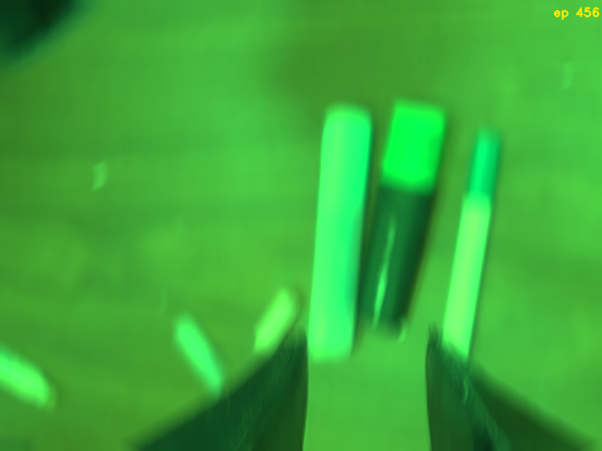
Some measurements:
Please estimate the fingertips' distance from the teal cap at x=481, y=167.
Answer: 5.8in.
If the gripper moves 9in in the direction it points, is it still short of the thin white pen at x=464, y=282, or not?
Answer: No.
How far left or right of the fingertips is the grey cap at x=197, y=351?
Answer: 3.8in left.
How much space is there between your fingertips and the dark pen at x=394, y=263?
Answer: 5.5in.
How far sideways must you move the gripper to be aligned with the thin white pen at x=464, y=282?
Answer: 1.8in right.
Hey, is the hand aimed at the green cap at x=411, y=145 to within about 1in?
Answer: No.
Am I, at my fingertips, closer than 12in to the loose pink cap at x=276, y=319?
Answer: Yes.
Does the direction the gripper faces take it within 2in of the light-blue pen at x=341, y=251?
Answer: No.
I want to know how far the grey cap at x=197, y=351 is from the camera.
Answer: 13.7in.
